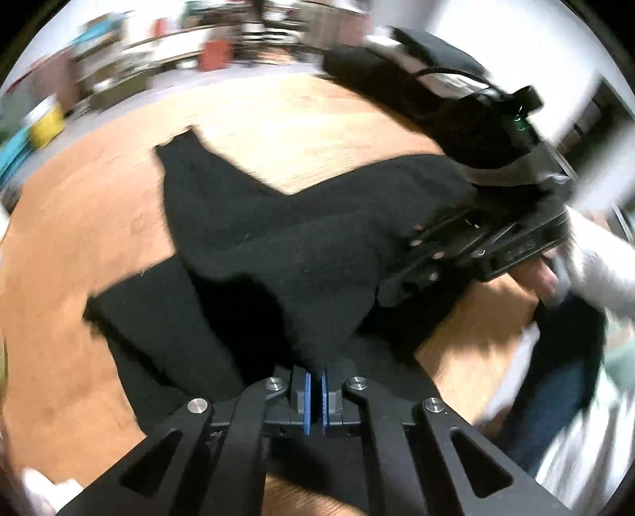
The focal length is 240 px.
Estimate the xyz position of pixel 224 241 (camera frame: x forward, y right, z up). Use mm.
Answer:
(192, -74, 26)

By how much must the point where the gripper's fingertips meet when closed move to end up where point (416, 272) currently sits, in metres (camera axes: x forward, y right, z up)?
(0.008, 0.061, 0.035)

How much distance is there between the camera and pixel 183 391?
13.2 cm

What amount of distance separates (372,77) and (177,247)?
527 mm

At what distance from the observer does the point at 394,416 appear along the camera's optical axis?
6.1cm

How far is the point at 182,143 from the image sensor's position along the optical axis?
0.870ft

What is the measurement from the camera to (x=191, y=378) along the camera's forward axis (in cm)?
13.6

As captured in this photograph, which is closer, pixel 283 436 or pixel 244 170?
pixel 283 436

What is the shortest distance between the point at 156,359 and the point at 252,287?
0.09 metres

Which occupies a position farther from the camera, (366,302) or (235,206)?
(235,206)

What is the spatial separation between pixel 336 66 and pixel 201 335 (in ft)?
2.04

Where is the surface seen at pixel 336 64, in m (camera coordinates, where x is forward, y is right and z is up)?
(0.431, 0.054, 0.500)

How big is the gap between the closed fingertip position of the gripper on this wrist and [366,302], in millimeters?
46

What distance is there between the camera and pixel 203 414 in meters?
0.06

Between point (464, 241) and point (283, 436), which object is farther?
point (464, 241)

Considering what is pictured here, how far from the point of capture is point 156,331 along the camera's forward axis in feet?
0.47

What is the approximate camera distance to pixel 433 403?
2.58 inches

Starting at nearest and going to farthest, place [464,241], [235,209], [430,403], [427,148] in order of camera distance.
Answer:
[430,403] → [464,241] → [235,209] → [427,148]

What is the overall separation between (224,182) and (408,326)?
22.8 cm

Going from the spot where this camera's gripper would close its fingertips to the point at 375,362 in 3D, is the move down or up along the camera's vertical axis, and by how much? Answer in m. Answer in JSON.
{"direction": "down", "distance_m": 0.030}

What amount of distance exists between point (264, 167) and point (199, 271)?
0.15m

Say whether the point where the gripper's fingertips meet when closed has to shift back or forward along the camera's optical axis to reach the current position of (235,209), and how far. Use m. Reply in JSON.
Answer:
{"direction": "forward", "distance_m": 0.085}

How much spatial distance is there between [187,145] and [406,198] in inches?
11.15

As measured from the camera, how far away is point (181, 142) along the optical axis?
0.874 ft

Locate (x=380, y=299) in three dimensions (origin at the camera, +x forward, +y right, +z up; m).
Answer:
(0.155, 0.043, -0.017)

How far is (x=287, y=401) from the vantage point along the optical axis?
0.251 feet

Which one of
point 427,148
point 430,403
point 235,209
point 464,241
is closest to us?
point 430,403
